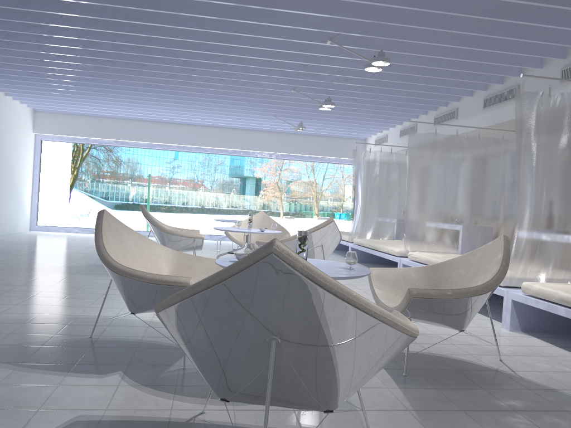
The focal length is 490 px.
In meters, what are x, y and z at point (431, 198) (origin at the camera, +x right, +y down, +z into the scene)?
(1.78, -0.19, 6.05)

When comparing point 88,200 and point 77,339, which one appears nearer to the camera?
point 77,339

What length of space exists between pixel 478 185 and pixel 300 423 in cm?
494

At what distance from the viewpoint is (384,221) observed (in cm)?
830

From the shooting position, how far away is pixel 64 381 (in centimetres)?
221

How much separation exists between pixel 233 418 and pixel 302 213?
10836 mm

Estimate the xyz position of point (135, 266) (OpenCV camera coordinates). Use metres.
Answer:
(-0.89, 0.31, 2.91)

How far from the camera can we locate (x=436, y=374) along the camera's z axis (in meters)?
2.64

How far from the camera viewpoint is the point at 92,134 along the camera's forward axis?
10.2 m

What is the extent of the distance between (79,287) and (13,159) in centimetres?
592

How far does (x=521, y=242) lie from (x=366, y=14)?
2.25 metres

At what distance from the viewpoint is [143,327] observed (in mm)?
3194

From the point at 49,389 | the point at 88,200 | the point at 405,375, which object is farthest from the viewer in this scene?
the point at 88,200

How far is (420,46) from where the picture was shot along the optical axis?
4.97m

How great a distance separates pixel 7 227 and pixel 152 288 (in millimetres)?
8021

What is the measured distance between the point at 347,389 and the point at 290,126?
8.90 m

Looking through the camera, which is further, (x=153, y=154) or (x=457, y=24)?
(x=153, y=154)

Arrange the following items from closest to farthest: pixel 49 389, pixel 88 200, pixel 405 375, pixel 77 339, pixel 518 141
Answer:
pixel 49 389 < pixel 405 375 < pixel 77 339 < pixel 518 141 < pixel 88 200

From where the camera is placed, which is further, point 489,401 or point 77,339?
point 77,339

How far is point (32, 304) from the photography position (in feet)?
12.0

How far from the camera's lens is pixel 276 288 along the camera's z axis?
1.28 metres

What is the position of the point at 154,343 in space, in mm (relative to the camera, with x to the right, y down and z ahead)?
(-759, 752, 2869)

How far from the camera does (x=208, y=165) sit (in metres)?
12.3
